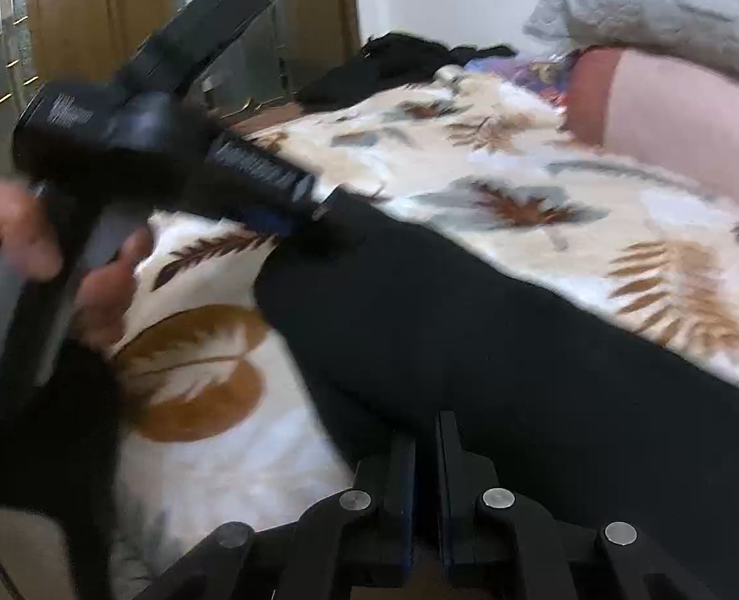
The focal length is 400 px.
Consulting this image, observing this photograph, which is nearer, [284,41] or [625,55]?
[625,55]

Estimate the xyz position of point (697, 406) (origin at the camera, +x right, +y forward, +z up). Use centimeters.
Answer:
(15.3, 13.6, -4.9)

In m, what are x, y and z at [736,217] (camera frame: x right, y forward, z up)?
(0.409, 0.301, 0.103)

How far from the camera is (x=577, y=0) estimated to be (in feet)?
1.383

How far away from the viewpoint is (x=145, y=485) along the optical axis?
173 millimetres

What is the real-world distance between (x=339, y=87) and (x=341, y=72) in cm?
5.1

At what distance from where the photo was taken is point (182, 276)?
308 millimetres

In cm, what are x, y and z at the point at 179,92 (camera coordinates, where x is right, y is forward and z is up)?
(-7.6, 12.7, 8.0)

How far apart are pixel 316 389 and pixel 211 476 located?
7.1cm

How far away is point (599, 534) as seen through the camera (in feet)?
0.190

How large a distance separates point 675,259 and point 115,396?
434mm

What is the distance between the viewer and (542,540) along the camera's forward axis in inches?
2.27

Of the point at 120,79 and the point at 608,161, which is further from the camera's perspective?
the point at 608,161

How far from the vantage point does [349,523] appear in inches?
2.71

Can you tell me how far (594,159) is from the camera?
1.380 ft

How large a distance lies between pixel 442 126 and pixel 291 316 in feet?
1.287

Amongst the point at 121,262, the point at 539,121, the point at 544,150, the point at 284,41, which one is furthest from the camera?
the point at 284,41

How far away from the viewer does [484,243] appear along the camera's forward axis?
297mm

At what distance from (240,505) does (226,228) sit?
0.850 ft

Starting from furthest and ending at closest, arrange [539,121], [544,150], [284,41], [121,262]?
[284,41]
[539,121]
[544,150]
[121,262]

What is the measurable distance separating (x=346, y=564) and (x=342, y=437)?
106mm

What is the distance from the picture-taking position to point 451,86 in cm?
66.5

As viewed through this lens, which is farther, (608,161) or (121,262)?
(608,161)
